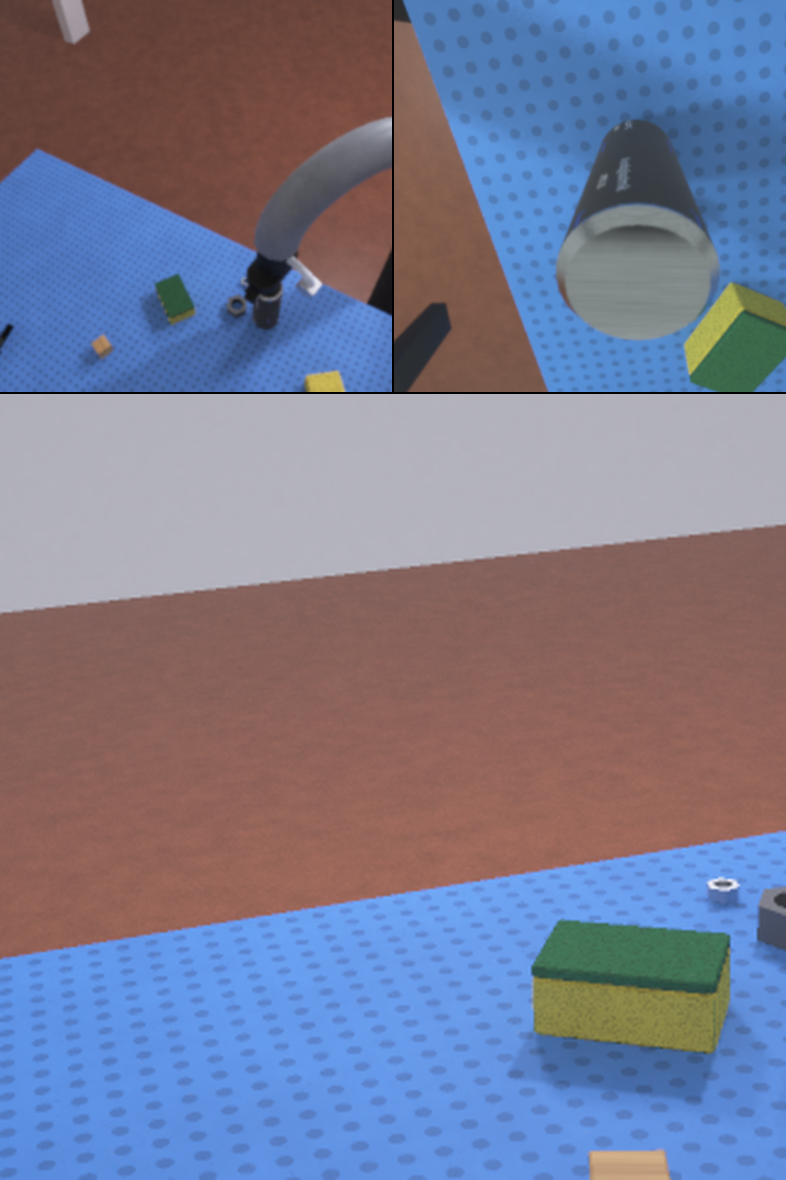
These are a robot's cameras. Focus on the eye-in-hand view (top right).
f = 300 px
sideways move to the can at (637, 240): 4 mm to the right
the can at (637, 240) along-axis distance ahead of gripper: 9 mm
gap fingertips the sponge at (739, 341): 197 mm
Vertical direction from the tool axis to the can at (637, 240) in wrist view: Up
